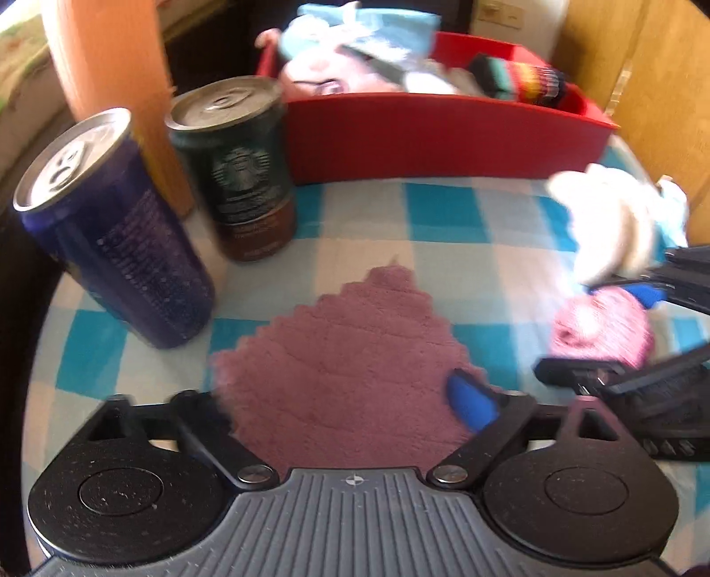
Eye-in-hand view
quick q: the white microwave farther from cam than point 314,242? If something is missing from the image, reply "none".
none

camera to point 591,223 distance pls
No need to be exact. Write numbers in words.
fifteen centimetres

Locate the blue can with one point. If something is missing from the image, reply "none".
111,231

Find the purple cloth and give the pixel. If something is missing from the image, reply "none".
346,337

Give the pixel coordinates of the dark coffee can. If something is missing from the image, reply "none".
244,178

